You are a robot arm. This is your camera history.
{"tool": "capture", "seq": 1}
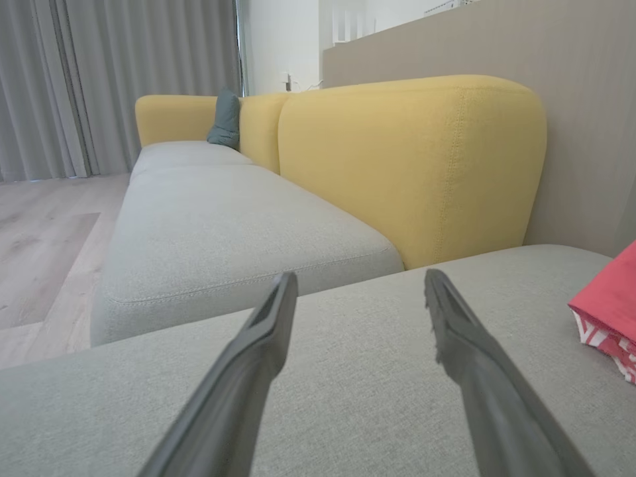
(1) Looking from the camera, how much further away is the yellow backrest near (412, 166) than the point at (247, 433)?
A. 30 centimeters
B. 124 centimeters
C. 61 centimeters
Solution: C.
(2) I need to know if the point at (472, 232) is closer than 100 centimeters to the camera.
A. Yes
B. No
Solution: A.
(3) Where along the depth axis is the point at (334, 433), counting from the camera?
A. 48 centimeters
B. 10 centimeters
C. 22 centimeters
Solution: C.
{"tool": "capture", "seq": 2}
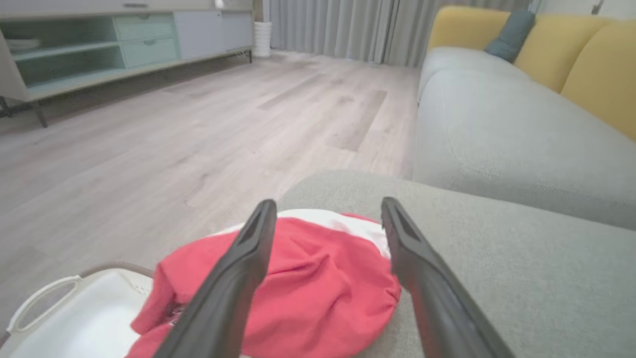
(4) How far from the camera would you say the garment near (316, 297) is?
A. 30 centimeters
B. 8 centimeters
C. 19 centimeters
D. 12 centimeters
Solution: C.
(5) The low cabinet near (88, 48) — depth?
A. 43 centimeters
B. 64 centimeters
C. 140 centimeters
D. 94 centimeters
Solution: C.
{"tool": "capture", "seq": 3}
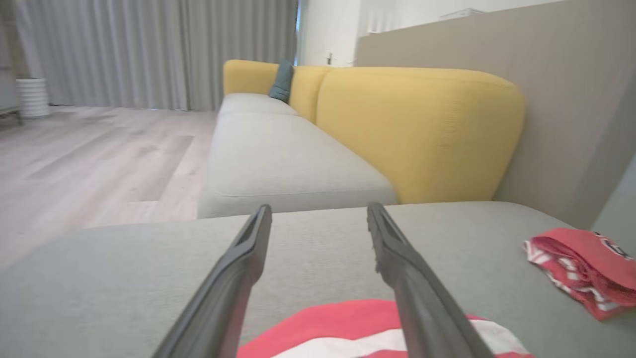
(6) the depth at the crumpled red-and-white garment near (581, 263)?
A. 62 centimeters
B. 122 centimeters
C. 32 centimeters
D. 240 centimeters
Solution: C.
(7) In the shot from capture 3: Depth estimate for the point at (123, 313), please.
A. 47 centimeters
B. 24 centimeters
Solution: B.
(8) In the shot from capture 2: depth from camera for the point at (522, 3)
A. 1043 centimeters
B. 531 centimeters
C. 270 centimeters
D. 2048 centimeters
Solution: C.
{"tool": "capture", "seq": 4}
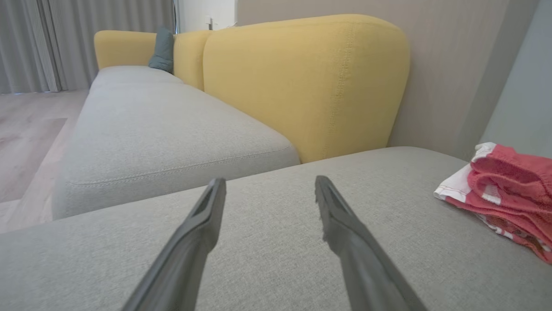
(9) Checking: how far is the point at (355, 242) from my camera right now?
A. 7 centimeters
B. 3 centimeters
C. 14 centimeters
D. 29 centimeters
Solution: A.
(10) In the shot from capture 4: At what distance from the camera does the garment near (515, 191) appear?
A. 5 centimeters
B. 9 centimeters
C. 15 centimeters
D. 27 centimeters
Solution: D.
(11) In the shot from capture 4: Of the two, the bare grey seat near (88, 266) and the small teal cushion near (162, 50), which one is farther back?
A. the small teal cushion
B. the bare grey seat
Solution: A.
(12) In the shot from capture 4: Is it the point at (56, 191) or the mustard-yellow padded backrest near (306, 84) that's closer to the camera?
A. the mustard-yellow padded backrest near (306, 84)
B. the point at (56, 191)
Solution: B.
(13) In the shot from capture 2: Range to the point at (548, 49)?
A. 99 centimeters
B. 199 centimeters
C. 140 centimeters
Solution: C.
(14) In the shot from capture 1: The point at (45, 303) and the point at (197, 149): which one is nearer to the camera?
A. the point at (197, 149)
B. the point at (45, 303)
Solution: B.
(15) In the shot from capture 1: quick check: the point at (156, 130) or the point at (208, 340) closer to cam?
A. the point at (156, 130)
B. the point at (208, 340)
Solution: B.
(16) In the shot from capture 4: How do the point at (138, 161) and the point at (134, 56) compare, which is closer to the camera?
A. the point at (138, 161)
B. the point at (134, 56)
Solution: A.
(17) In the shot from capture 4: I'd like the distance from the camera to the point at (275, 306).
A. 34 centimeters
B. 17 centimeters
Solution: B.
